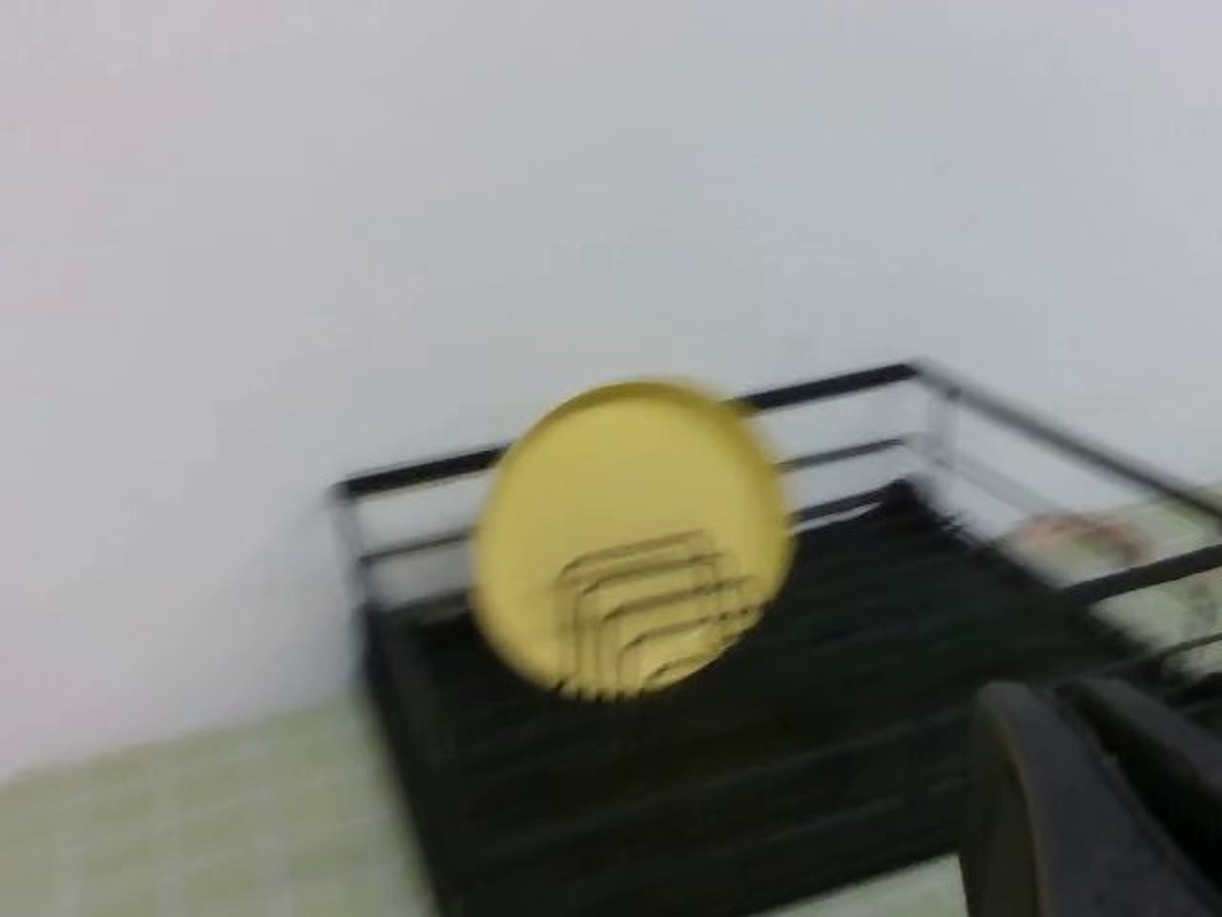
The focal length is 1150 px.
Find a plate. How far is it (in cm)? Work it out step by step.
Pixel: (631, 537)
Edges: (472, 544), (793, 534)
Span in the image = sqrt((793 - 472)**2 + (544 - 534)**2) = 321 px
Physical span ~ 19.6 cm
Depth = focal length * physical span / span in the image = 1150 * 19.6 / 321 = 70.2 cm
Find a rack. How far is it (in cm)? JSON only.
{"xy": [841, 392], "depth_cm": 84.5}
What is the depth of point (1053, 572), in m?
0.81
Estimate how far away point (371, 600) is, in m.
0.75
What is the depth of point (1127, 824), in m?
0.08
